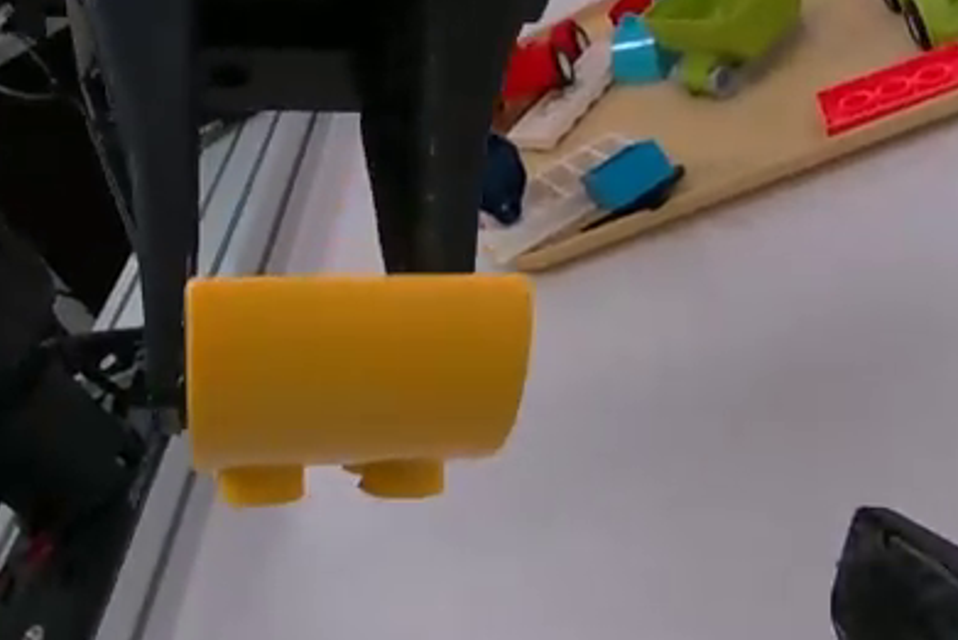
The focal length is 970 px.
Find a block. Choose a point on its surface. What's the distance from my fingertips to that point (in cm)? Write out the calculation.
Where the fingertips would meet: pixel (370, 577), depth ≈ 9.5 cm
Block: pixel (356, 369), depth ≈ 8.7 cm
Forward = object depth − fingertip depth = 8.7 − 9.5 = -0.8 cm
Right of the fingertips ≈ -0.1 cm
Down from the fingertips ≈ -2.2 cm
Distance = √(forward² + right² + down²) = √((-0.8)² + (-0.1)² + (-2.2)²) = 2.3 cm
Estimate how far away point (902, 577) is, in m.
0.084
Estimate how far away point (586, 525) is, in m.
0.359
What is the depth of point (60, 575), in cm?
43.5
